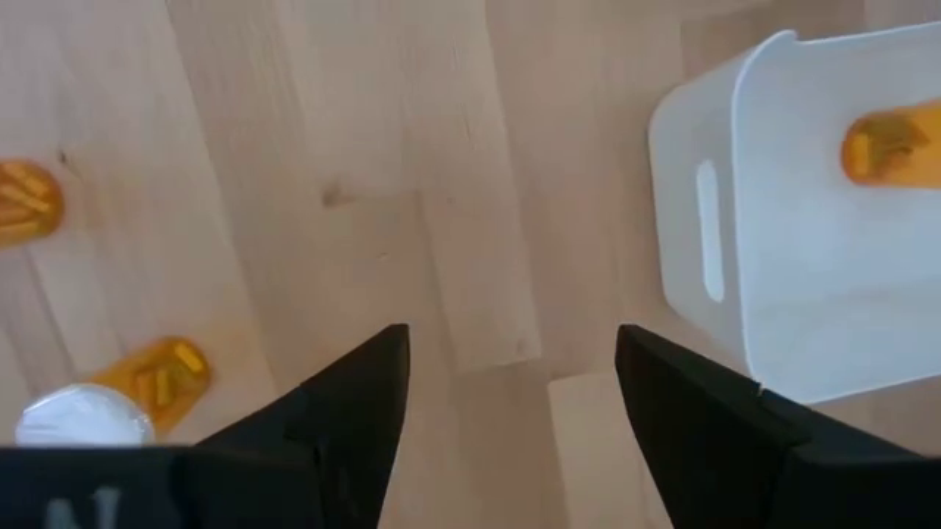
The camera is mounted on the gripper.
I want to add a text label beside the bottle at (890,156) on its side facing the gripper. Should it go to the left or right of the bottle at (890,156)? left
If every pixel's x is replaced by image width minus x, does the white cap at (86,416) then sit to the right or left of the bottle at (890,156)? right
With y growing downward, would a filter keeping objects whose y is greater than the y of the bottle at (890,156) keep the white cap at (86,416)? yes
